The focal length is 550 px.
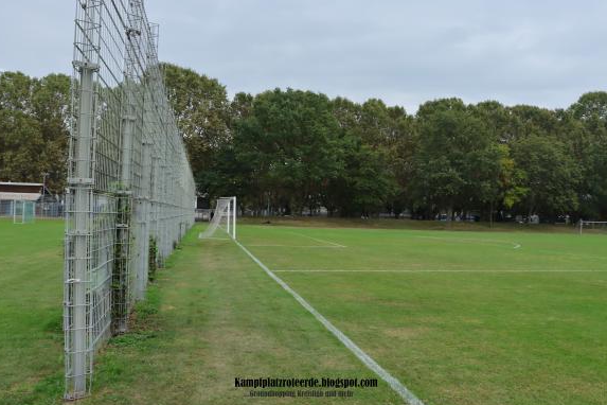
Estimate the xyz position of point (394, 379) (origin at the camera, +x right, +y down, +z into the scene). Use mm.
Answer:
(805, 1558, 4810)

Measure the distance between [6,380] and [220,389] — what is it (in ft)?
5.97

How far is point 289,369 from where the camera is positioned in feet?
16.6

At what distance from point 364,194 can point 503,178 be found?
50.9 feet

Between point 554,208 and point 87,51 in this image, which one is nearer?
point 87,51

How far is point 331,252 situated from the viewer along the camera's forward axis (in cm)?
1927

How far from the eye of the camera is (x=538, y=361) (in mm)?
5532

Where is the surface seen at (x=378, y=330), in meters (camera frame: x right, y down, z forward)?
(0.94, 1.60, 6.82)

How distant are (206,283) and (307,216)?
2049 inches

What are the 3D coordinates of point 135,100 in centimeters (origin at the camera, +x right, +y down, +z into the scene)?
(-215, -130, 697)

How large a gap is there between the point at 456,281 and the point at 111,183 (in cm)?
850

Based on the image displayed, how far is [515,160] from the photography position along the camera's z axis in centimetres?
6252

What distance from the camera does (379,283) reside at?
11278 millimetres

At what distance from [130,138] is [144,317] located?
2.38 meters

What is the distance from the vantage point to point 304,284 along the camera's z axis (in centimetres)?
1080

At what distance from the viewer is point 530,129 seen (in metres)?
67.5

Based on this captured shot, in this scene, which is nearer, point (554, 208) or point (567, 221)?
point (554, 208)

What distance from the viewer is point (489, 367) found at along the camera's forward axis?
5.27m

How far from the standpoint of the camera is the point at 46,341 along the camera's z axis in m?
5.87

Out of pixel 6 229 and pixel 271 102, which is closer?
pixel 6 229

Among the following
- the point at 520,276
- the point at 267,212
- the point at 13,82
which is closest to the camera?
the point at 520,276

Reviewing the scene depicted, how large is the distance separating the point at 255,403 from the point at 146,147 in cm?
536

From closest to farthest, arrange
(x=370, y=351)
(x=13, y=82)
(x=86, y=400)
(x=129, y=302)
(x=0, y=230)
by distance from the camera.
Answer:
1. (x=86, y=400)
2. (x=370, y=351)
3. (x=129, y=302)
4. (x=0, y=230)
5. (x=13, y=82)
